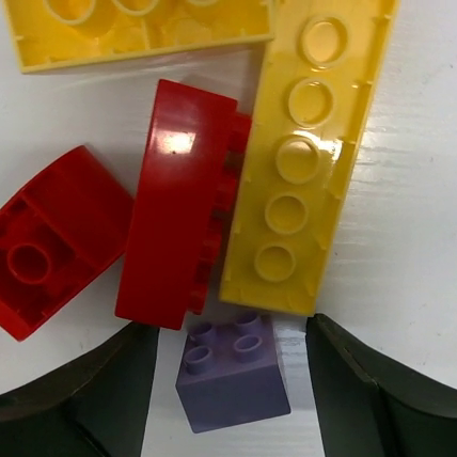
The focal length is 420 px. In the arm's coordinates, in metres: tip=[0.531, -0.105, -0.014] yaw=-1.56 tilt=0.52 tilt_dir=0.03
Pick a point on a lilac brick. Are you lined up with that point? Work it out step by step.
Lilac brick: at (229, 383)
Going straight down, the gripper lands at: (230, 322)
Gap right in the image ≈ 0.000 m
Gap up in the image ≈ -0.005 m
Image right, in the arm's axes = (cos(yaw), sin(yaw)) = (cos(-1.56), sin(-1.56)) = (0.011, -1.000)
Image up, in the arm's axes = (-sin(yaw), cos(yaw)) = (1.000, 0.011)
Move = gap right × image right + gap up × image up = 0.000 × (0.011, -1.000) + (-0.005) × (1.000, 0.011) = (-0.005, 0.000) m
Target = tip + move = (0.531, -0.105) + (-0.005, 0.000) = (0.526, -0.105) m
Length of the move = √((-0.005)² + 0.000²) = 0.005 m
Lined up (within 0.02 m)? 0.005 < 0.02, so yes
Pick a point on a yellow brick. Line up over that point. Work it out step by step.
Yellow brick: at (327, 50)
Going straight down, the gripper lands at: (230, 322)
Gap right in the image ≈ 0.027 m
Gap up in the image ≈ 0.086 m
Image right, in the arm's axes = (cos(yaw), sin(yaw)) = (cos(-1.56), sin(-1.56)) = (0.011, -1.000)
Image up, in the arm's axes = (-sin(yaw), cos(yaw)) = (1.000, 0.011)
Move = gap right × image right + gap up × image up = 0.027 × (0.011, -1.000) + 0.086 × (1.000, 0.011) = (0.086, -0.026) m
Target = tip + move = (0.531, -0.105) + (0.086, -0.026) = (0.617, -0.131) m
Length of the move = √(0.086² + (-0.026)²) = 0.090 m
Lined up before the move (within 0.02 m)? 0.090 ≥ 0.02, so no
